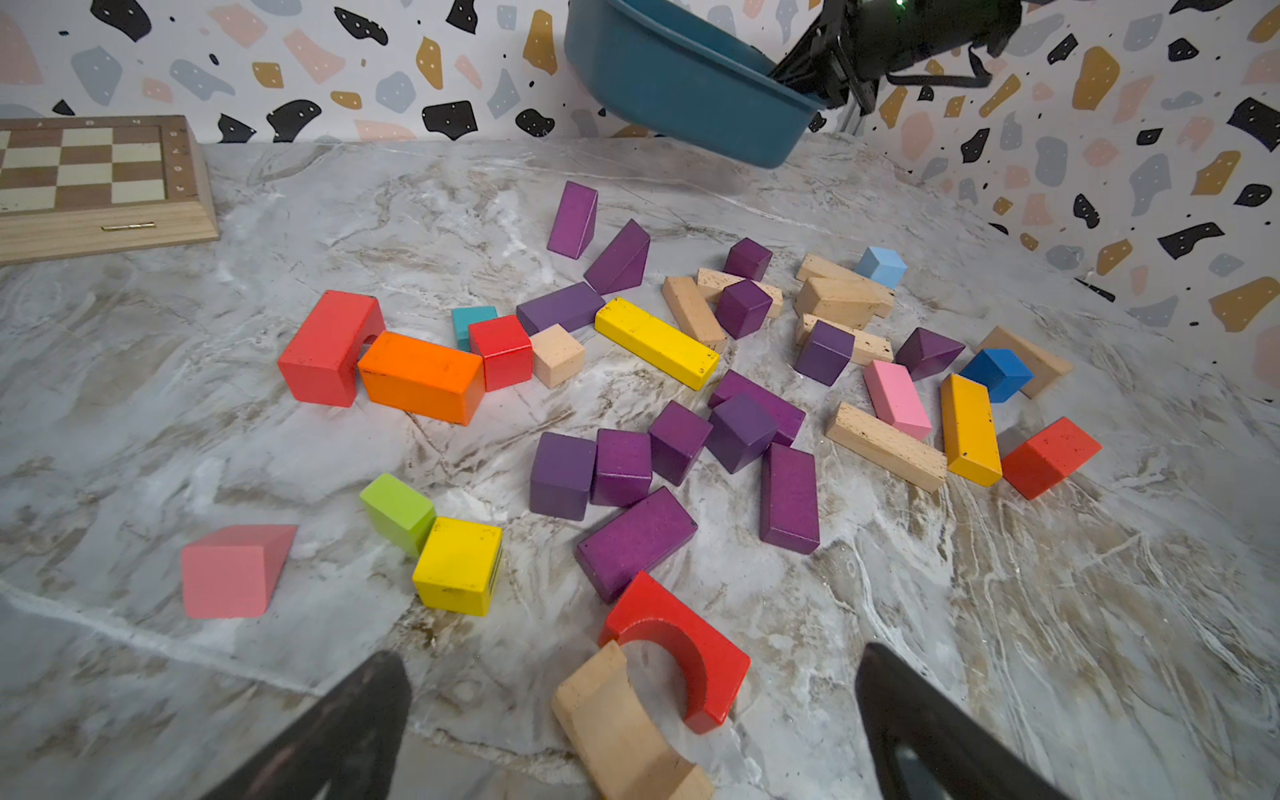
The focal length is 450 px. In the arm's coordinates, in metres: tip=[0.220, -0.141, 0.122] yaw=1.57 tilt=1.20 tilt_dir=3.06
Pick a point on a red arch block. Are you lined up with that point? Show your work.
Red arch block: pixel (651, 618)
Going straight down, the gripper lands at: (584, 740)
Error right in the image ~ 0.023 m
Error up in the image ~ 0.038 m
Image right, in the arm's axes = (cos(yaw), sin(yaw)) = (cos(1.57), sin(1.57)) = (0.001, 1.000)
Image up, in the arm's axes = (-sin(yaw), cos(yaw)) = (-1.000, 0.001)
Move = error right * image right + error up * image up = 0.023 * (0.001, 1.000) + 0.038 * (-1.000, 0.001) = (-0.038, 0.023) m
New position = tip + move = (0.220, -0.141) + (-0.038, 0.023) = (0.182, -0.118) m
Length of the move = sqrt((-0.038)**2 + 0.023**2) = 0.044 m
Lined up (within 0.02 m)? 0.044 >= 0.02, so no
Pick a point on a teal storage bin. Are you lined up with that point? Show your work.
Teal storage bin: pixel (660, 65)
Going straight down, the gripper lands at: (584, 740)
Error right in the image ~ 0.016 m
Error up in the image ~ 0.367 m
Image right, in the arm's axes = (cos(yaw), sin(yaw)) = (cos(1.57), sin(1.57)) = (0.001, 1.000)
Image up, in the arm's axes = (-sin(yaw), cos(yaw)) = (-1.000, 0.001)
Move = error right * image right + error up * image up = 0.016 * (0.001, 1.000) + 0.367 * (-1.000, 0.001) = (-0.367, 0.016) m
New position = tip + move = (0.220, -0.141) + (-0.367, 0.016) = (-0.147, -0.125) m
Length of the move = sqrt((-0.367)**2 + 0.016**2) = 0.367 m
Lined up (within 0.02 m)? 0.367 >= 0.02, so no
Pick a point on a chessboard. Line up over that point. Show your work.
Chessboard: pixel (104, 181)
Going straight down, the gripper lands at: (584, 740)
Error right in the image ~ -0.323 m
Error up in the image ~ 0.266 m
Image right, in the arm's axes = (cos(yaw), sin(yaw)) = (cos(1.57), sin(1.57)) = (0.001, 1.000)
Image up, in the arm's axes = (-sin(yaw), cos(yaw)) = (-1.000, 0.001)
Move = error right * image right + error up * image up = -0.323 * (0.001, 1.000) + 0.266 * (-1.000, 0.001) = (-0.266, -0.323) m
New position = tip + move = (0.220, -0.141) + (-0.266, -0.323) = (-0.046, -0.464) m
Length of the move = sqrt((-0.266)**2 + (-0.323)**2) = 0.418 m
Lined up before moving (within 0.02 m)? 0.418 >= 0.02, so no
